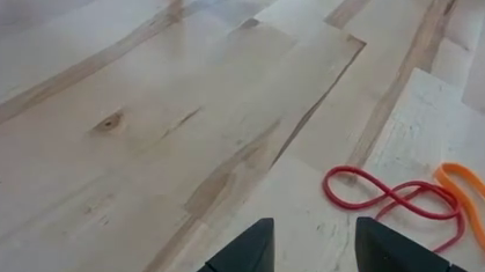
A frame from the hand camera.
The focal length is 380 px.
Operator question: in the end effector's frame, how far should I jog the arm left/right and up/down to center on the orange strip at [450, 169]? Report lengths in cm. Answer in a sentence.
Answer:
Go 9.4 cm right and 2.7 cm down.
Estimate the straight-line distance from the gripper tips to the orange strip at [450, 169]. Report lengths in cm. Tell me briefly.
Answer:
15.8 cm, roughly.
